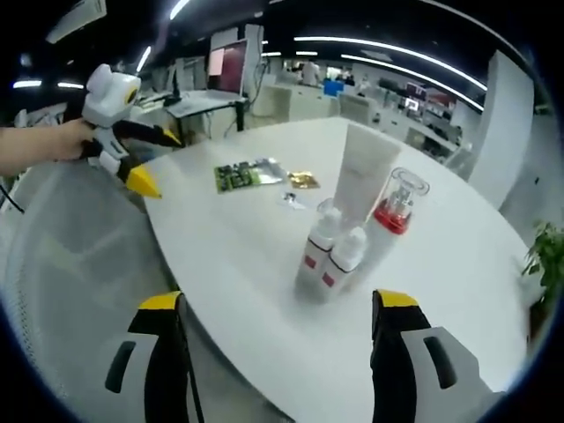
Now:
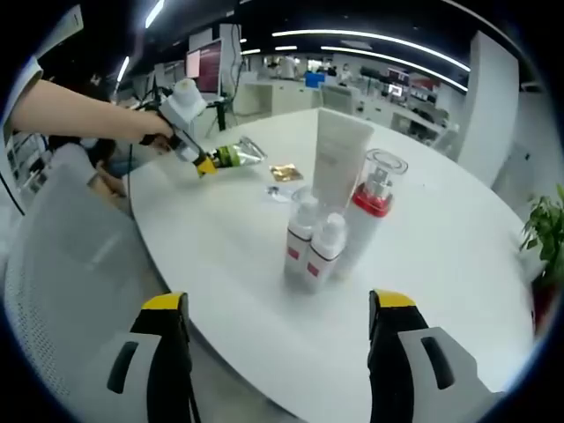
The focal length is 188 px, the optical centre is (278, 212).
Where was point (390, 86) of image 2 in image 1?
[407, 100]
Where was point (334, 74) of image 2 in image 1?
[352, 83]
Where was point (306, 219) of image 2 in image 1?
[328, 230]
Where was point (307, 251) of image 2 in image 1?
[325, 261]
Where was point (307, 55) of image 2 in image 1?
[327, 62]
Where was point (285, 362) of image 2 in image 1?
[291, 369]
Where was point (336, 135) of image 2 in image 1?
[363, 150]
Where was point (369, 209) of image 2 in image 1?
[389, 225]
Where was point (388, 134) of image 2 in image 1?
[403, 149]
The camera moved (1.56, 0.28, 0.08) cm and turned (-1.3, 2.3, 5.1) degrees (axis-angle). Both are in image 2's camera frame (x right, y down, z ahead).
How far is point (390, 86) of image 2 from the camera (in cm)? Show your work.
Same point in image 1: (407, 100)
Lens distortion: too large to triangulate
Depth ≈ 329.4 cm
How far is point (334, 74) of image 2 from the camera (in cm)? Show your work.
Same point in image 1: (352, 83)
Lens distortion: too large to triangulate
Depth ≈ 406.3 cm
